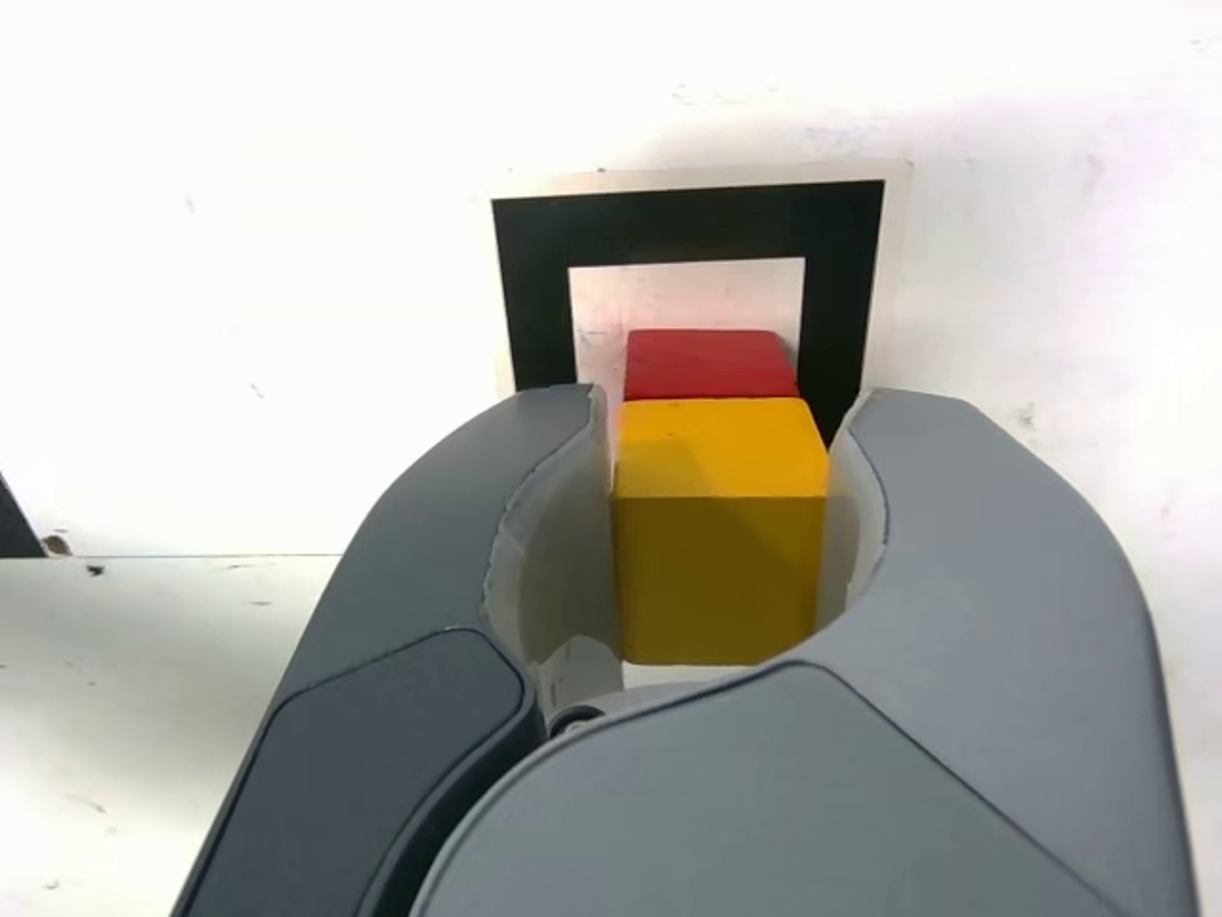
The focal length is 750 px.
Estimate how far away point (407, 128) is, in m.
0.180
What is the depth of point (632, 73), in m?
0.172
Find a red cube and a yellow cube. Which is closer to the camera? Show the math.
Red cube: pixel (709, 363), depth ≈ 17.7 cm
Yellow cube: pixel (720, 545), depth ≈ 12.5 cm
Comparison: 12.5 < 17.7
Closer: yellow cube
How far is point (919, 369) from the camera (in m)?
0.206
